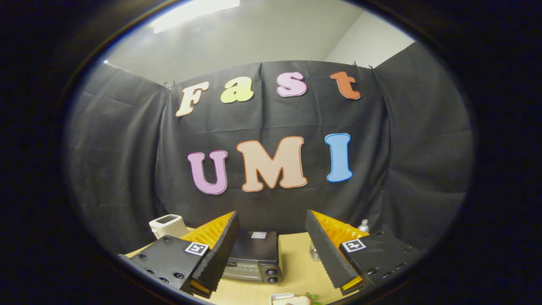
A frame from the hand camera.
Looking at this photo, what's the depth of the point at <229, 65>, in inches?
43.9

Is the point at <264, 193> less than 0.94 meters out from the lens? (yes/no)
Yes

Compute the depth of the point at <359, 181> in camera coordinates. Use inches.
27.9

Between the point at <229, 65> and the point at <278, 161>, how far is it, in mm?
1322

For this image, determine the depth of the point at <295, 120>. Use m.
0.757

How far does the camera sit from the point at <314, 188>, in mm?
736

